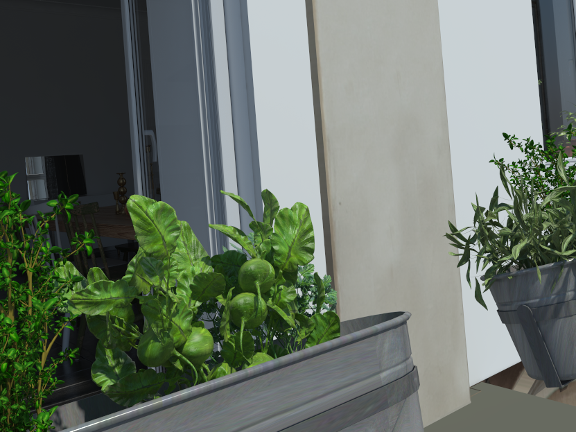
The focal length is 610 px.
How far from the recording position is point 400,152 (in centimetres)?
210

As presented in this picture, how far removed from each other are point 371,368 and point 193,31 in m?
1.57

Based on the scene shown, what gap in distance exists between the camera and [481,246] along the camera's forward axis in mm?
2564

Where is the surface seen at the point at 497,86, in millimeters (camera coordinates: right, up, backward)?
(916, 567, -2644)

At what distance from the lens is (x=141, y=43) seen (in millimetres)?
14166

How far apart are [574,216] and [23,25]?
24.5ft

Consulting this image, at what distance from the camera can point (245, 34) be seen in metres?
1.80

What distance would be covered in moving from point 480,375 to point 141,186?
155 centimetres

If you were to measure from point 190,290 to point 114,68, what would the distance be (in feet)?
25.6

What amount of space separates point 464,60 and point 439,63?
309mm

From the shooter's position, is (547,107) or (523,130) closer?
(523,130)

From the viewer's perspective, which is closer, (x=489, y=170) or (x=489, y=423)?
(x=489, y=423)

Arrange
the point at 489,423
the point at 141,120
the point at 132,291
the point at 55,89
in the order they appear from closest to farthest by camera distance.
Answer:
1. the point at 132,291
2. the point at 489,423
3. the point at 55,89
4. the point at 141,120

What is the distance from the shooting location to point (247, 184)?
1885 millimetres

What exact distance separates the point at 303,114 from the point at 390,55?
1.32ft

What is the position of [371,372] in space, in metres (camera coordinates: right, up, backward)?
(0.07, -0.14, -0.57)

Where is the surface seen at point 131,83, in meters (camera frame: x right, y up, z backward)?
(-0.60, 0.51, -2.29)

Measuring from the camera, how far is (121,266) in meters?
3.38

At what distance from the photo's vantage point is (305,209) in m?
0.60

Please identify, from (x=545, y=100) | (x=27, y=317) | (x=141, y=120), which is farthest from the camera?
(x=141, y=120)

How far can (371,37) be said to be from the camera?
6.56 ft

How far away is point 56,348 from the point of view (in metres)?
3.51
